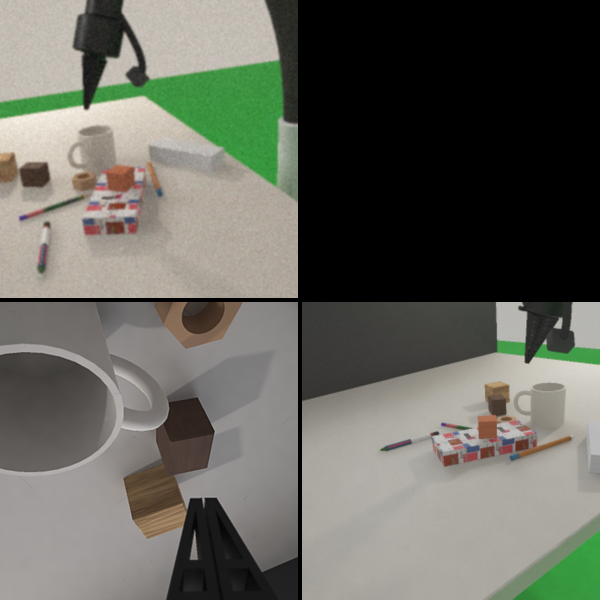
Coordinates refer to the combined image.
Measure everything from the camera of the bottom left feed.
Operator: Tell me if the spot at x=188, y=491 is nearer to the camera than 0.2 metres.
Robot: No
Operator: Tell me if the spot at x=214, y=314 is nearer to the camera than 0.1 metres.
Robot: No
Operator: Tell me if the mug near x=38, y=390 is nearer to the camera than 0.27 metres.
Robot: Yes
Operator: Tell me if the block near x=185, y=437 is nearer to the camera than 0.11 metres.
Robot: No
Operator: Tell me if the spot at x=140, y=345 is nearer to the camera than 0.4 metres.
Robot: Yes
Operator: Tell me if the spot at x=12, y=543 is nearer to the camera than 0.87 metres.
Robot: Yes
